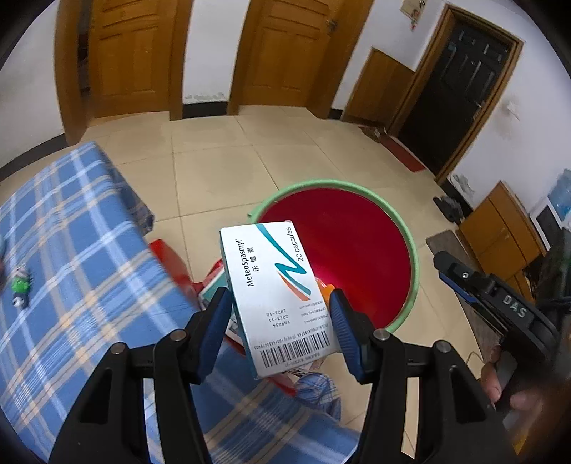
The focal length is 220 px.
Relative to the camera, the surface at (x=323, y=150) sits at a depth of 58in.
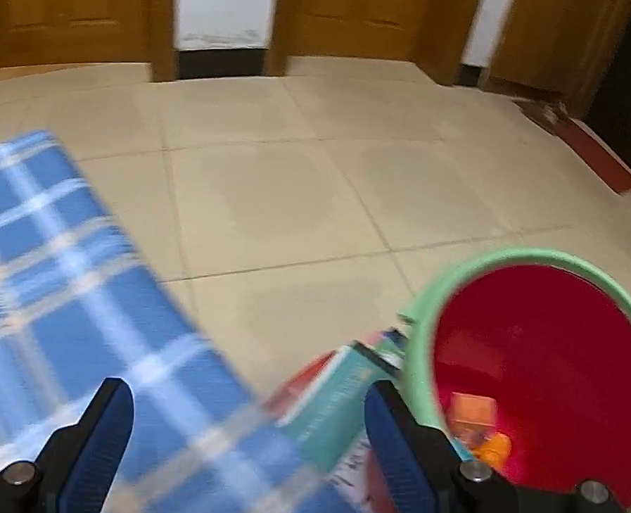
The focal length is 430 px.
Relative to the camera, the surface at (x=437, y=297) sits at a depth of 12in.
